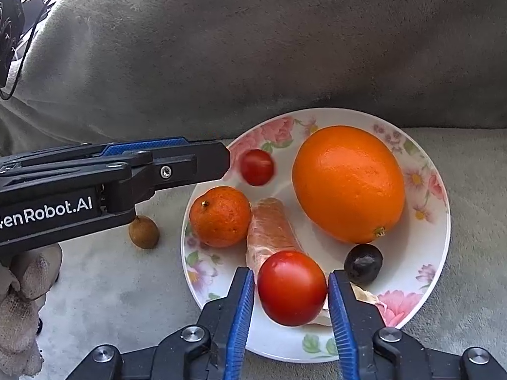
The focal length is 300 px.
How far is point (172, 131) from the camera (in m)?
0.279
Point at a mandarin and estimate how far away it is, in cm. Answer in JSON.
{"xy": [220, 216], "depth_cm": 17.9}
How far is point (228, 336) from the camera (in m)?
0.076
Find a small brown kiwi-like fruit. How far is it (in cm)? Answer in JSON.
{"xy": [143, 232], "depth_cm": 23.1}
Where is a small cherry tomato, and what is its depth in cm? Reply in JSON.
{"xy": [257, 166], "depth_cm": 19.8}
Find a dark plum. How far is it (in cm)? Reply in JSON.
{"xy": [363, 262], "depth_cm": 16.8}
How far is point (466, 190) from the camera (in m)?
0.193
